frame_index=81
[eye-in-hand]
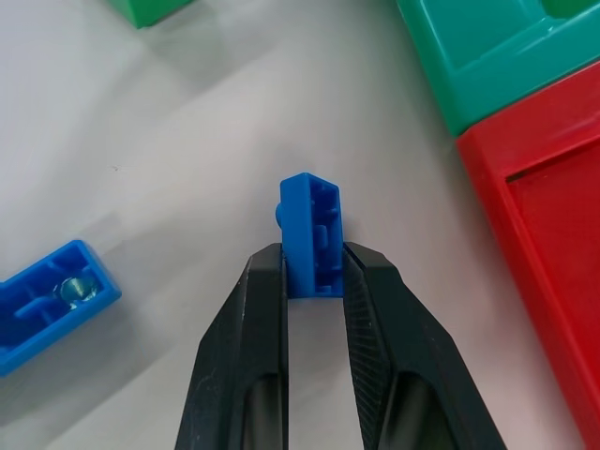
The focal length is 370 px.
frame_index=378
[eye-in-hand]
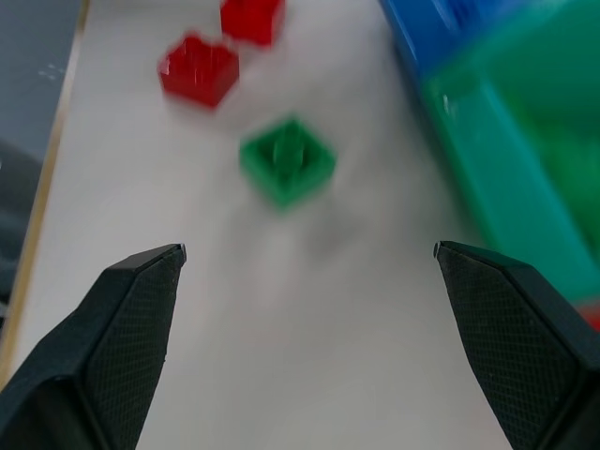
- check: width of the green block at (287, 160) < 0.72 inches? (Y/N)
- N.
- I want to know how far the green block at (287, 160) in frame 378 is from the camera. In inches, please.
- 7.5 inches.
